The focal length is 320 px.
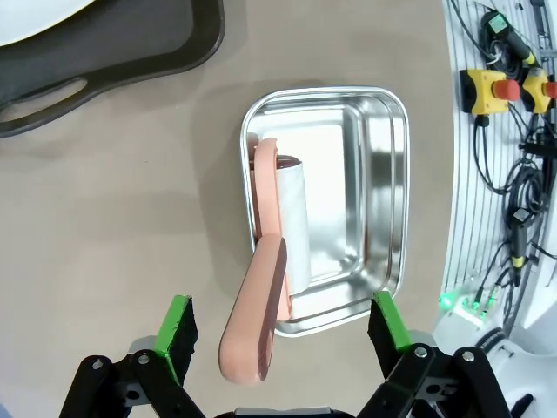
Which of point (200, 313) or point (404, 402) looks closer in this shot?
point (404, 402)

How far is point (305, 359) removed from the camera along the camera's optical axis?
32.7 cm

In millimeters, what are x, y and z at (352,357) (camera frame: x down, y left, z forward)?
(175, -92, 351)

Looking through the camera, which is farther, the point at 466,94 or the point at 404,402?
the point at 466,94

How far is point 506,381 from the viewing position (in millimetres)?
410

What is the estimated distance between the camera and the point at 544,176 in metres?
0.598

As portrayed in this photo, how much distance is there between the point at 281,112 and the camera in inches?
9.37

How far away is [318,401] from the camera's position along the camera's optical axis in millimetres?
358

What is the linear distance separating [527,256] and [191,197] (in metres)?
0.903

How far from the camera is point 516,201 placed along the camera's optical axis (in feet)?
1.904

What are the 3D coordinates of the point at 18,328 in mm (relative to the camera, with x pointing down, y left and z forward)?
(112, 252, 218)

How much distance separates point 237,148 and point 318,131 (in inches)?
2.72

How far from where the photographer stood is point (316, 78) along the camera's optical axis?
243mm

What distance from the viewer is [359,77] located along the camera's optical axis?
0.254 m

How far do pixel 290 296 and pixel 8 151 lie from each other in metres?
0.257

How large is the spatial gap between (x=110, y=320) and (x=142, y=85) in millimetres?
202

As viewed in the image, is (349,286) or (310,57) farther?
(349,286)
